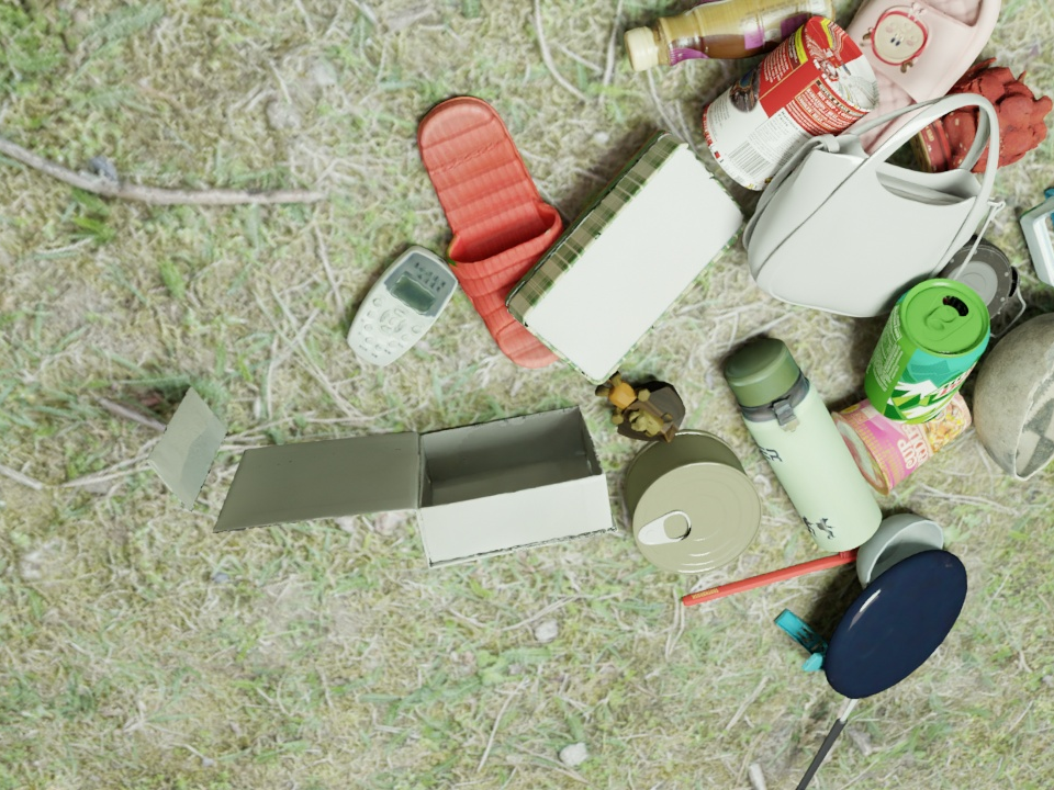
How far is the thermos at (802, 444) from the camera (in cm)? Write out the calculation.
Edges: (743, 343), (864, 543)
Actual size across the line of sight ≈ 22.9 cm
Apparent size = √((864 - 743)² + (543 - 343)²) = 234 px
Focal length ≈ 1010 px
Depth = focal length × actual size / apparent size = 1010 × 22.9 / 234 = 98.8 cm
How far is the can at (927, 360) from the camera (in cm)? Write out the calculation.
Edges: (967, 285), (883, 415)
Actual size across the line of sight ≈ 13.8 cm
Apparent size = √((967 - 883)² + (415 - 285)²) = 155 px
Depth = focal length × actual size / apparent size = 1010 × 13.8 / 155 = 89.9 cm
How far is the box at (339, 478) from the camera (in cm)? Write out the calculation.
Edges: (157, 472), (608, 493)
Actual size across the line of sight ≈ 39.7 cm
Apparent size = √((608 - 157)² + (493 - 472)²) = 451 px
Depth = focal length × actual size / apparent size = 1010 × 39.7 / 451 = 88.9 cm
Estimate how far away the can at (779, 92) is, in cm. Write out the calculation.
Edges: (714, 159), (860, 50)
Actual size across the line of sight ≈ 14.7 cm
Apparent size = √((860 - 714)² + (159 - 50)²) = 182 px
Depth = focal length × actual size / apparent size = 1010 × 14.7 / 182 = 81.6 cm
